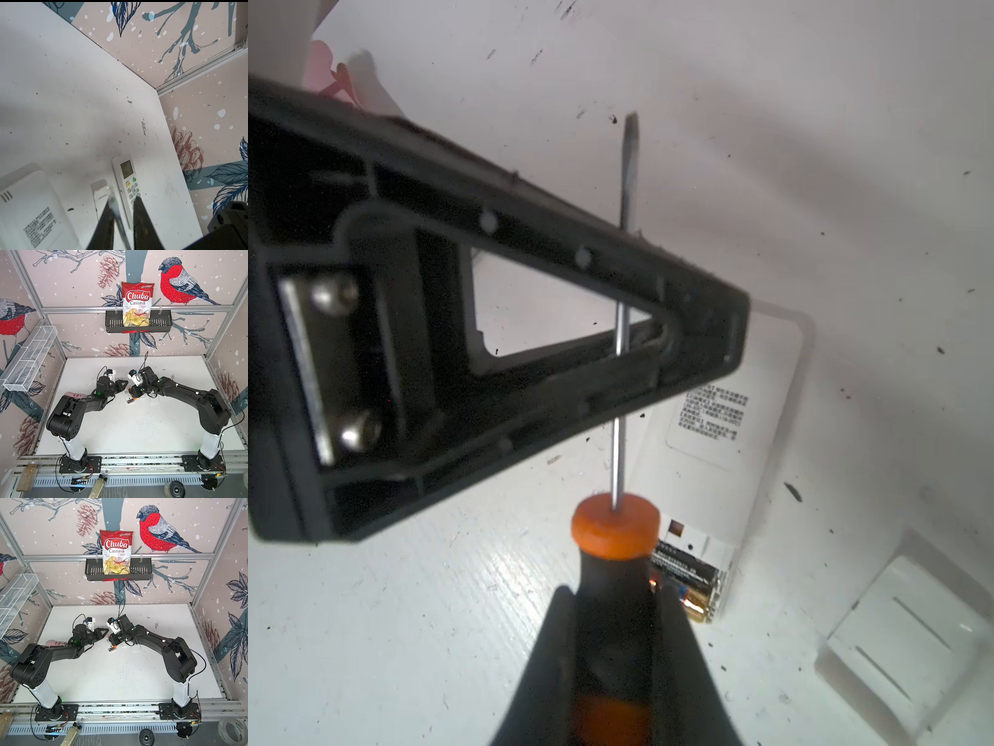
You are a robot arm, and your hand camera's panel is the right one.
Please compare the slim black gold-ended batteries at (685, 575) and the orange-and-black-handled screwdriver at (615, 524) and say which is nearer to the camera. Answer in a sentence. The nearer to the camera, of the slim black gold-ended batteries at (685, 575) and the orange-and-black-handled screwdriver at (615, 524), is the orange-and-black-handled screwdriver.
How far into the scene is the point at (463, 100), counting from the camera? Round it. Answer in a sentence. In this image, the depth of the point at (463, 100) is roughly 29 centimeters.
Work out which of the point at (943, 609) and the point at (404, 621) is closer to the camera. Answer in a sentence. Comparing the point at (943, 609) with the point at (404, 621), the nearer to the camera is the point at (943, 609).
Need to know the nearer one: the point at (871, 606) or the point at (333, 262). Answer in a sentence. Of the point at (333, 262) and the point at (871, 606), the one nearer the lens is the point at (333, 262).
